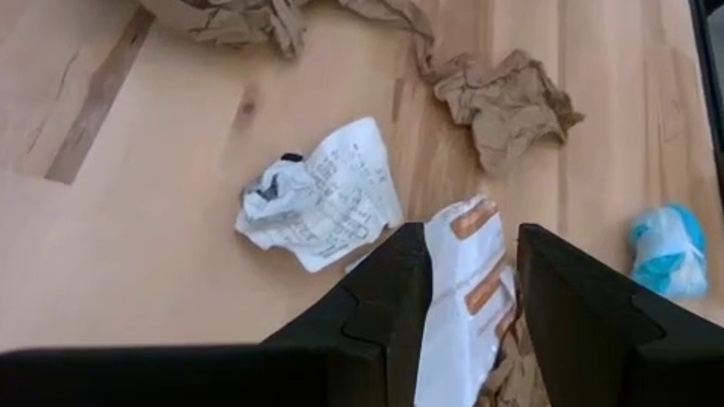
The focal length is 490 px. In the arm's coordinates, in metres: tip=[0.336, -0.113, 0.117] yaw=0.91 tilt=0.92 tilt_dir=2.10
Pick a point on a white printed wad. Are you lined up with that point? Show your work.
White printed wad: at (457, 292)
Where the gripper would land, going straight down: (332, 326)
Gap right in the image ~ 0.049 m
Gap up in the image ~ 0.015 m
Image right, in the arm's axes = (cos(yaw), sin(yaw)) = (cos(0.91), sin(0.91)) = (0.614, 0.790)
Image up, in the arm's axes = (-sin(yaw), cos(yaw)) = (-0.790, 0.614)
Move = gap right * image right + gap up * image up = 0.049 * (0.614, 0.790) + 0.015 * (-0.790, 0.614) = (0.018, 0.048) m
Goal = tip + move = (0.336, -0.113) + (0.018, 0.048) = (0.354, -0.065) m
Distance to move = sqrt(0.018**2 + 0.048**2) = 0.051 m
Lined up (within 0.02 m)? 0.051 >= 0.02, so no
